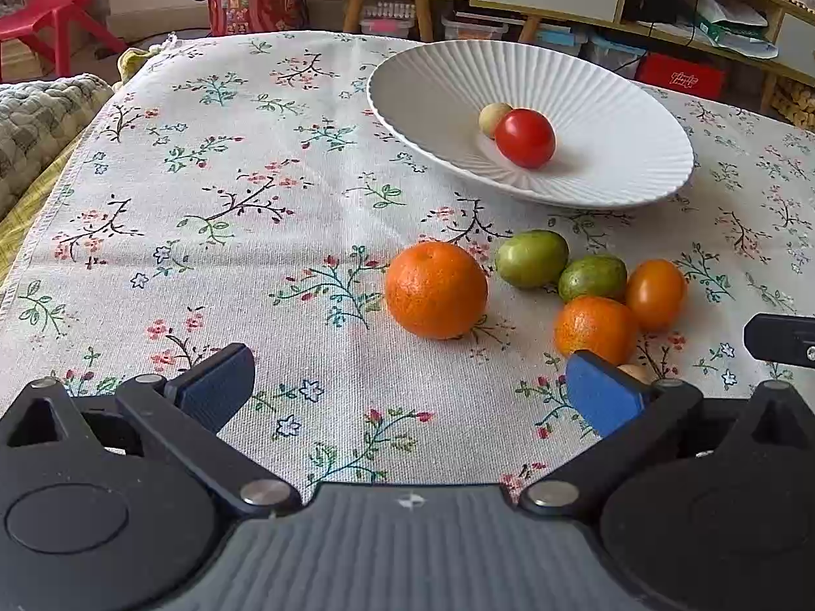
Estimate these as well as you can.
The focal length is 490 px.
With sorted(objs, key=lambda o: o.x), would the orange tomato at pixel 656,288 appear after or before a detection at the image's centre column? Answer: after
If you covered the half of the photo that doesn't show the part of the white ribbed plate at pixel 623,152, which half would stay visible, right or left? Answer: right
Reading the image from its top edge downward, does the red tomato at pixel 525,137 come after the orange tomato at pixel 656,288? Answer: no
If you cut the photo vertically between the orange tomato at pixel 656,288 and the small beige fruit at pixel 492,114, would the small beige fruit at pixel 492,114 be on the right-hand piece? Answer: no
